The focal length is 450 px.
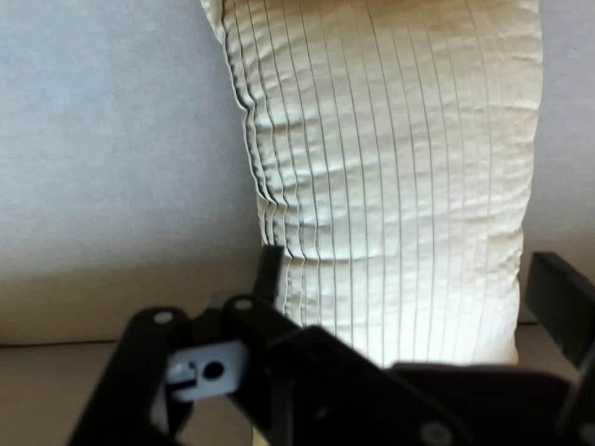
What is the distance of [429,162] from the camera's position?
13.71 inches

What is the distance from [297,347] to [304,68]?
0.282m

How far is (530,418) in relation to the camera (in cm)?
8.1

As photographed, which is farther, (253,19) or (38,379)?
(38,379)

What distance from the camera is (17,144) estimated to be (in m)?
0.473

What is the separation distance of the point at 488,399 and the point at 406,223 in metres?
0.284

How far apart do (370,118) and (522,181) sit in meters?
0.137

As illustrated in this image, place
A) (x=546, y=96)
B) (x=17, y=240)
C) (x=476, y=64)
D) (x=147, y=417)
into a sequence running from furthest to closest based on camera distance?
1. (x=17, y=240)
2. (x=546, y=96)
3. (x=476, y=64)
4. (x=147, y=417)

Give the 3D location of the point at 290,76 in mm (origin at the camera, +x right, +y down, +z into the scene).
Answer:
(-5, -109, 339)

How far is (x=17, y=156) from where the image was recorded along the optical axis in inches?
18.86

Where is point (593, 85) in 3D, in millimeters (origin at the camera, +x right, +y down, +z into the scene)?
(294, -137, 444)

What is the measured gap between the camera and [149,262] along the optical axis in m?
0.529

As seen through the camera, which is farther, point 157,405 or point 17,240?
point 17,240

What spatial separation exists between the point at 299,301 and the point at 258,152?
0.132 m

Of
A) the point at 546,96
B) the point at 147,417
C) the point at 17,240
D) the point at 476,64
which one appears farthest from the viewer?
the point at 17,240

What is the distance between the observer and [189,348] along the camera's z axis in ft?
0.357

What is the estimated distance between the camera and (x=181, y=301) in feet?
1.810

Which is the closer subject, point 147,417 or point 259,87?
point 147,417

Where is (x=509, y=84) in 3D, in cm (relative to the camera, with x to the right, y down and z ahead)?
(16.3, -10.6, 34.4)

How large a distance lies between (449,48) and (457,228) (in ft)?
0.457

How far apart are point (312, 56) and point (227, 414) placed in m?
0.347

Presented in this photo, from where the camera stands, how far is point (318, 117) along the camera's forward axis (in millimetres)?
343

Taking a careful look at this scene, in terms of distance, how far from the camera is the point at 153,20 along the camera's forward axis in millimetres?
424
